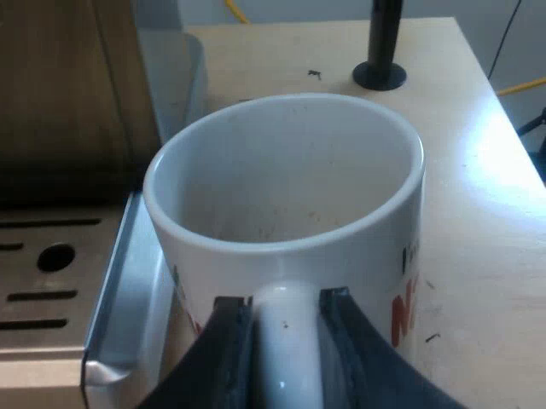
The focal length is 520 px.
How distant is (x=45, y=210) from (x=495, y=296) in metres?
0.277

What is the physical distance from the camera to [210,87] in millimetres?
518

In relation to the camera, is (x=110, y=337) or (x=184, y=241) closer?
(x=184, y=241)

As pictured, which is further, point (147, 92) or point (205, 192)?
point (147, 92)

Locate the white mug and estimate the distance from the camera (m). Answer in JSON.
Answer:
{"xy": [290, 170], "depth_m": 0.191}

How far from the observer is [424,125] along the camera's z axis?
45.7 centimetres

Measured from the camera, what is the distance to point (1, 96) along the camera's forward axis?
0.898ft

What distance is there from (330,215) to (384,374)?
121 millimetres

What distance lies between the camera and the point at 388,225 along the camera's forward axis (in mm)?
140

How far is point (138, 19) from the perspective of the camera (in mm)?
261

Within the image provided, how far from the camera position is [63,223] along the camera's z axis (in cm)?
30.5

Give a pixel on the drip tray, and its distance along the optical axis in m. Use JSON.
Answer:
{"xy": [50, 256], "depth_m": 0.287}

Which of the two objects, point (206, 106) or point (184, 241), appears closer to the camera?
point (184, 241)

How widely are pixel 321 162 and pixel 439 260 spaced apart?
0.190 metres

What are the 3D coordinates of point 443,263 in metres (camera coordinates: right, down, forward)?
(0.107, 0.033, 0.344)

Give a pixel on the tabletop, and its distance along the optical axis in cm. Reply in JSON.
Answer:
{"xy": [478, 213], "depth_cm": 37.7}

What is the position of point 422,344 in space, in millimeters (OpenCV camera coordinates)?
(82, 75, 302)

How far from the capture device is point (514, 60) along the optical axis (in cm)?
110.8

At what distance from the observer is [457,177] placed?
406 mm

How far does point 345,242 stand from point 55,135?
0.721ft
